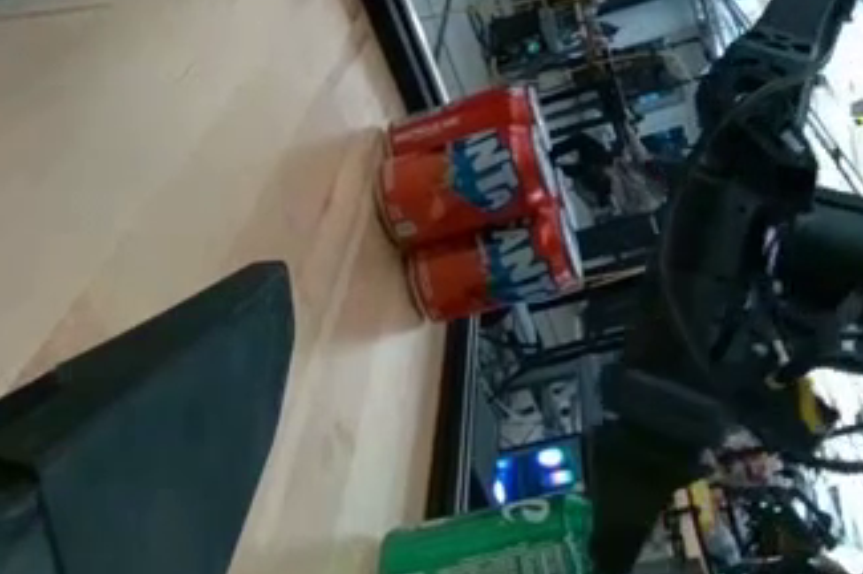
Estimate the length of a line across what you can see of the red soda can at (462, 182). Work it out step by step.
Physical size ~ 7.1 cm
Endpoints: (452, 142), (474, 229)
Apparent size = sqrt((474 - 452)**2 + (229 - 142)**2) = 90 px
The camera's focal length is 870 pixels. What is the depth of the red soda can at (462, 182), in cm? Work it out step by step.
Depth = focal length * physical size / apparent size = 870 * 7.1 / 90 = 68.6 cm
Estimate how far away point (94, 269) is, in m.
0.306
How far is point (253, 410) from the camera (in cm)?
9.2
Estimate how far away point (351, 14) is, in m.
0.704
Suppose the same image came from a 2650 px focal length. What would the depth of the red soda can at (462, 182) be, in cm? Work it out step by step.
Depth = focal length * physical size / apparent size = 2650 * 7.1 / 90 = 209.1 cm
